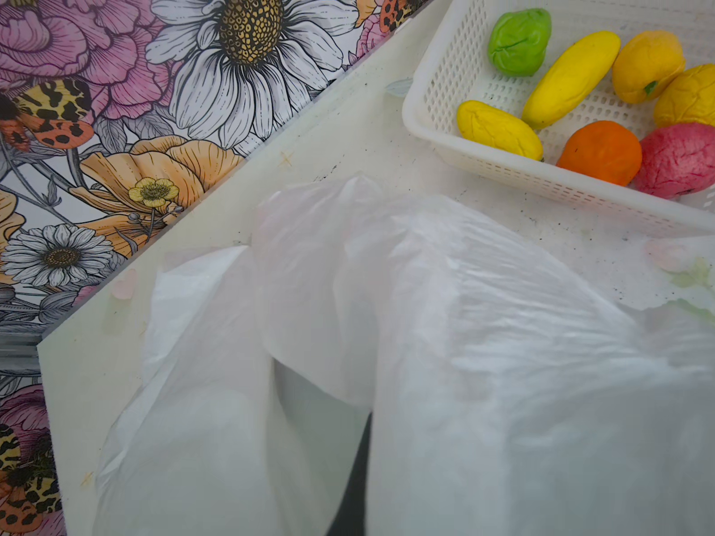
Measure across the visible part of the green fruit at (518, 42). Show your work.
Real size ≈ 7.0 cm
Edges: (489, 42), (548, 42)
Size in the image = 548 - 489 = 59 px
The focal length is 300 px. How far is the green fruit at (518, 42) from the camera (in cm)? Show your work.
Distance from the camera = focal length · real size / size in the image = 300 · 7.0 / 59 = 35.6 cm
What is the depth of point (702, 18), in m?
0.321
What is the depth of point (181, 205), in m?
0.539
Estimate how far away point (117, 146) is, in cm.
41.8
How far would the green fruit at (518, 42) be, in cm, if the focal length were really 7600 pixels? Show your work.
Distance from the camera = focal length · real size / size in the image = 7600 · 7.0 / 59 = 901.7 cm
